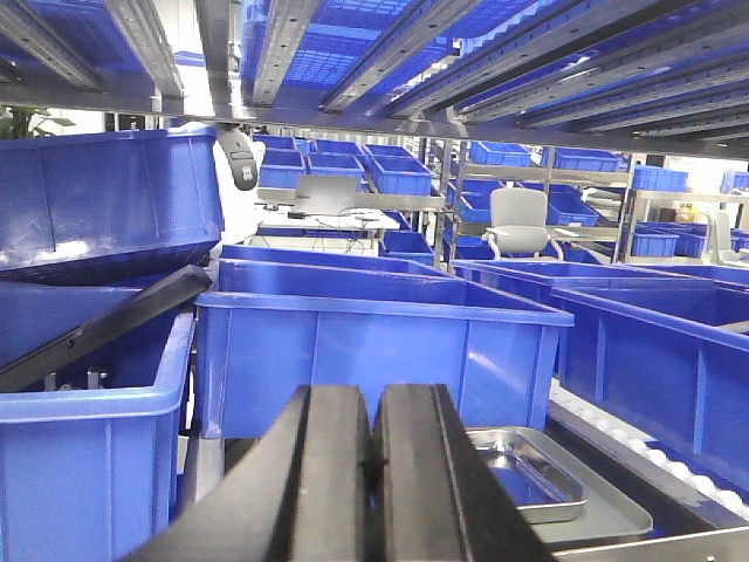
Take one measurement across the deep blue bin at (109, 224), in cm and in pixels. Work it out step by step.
Actual size ≈ 20.6 cm
Edge pixels: (103, 134), (114, 280)
Size in the image = √((114 - 103)² + (280 - 134)²) = 146 px
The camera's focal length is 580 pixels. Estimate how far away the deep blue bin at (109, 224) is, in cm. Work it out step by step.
Depth = focal length × actual size / size in the image = 580 × 20.6 / 146 = 81.8 cm
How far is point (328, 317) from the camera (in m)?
0.69
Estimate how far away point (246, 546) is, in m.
0.07
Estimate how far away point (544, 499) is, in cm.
60.5
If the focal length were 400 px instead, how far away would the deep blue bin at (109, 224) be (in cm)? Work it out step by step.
Depth = focal length × actual size / size in the image = 400 × 20.6 / 146 = 56.4 cm
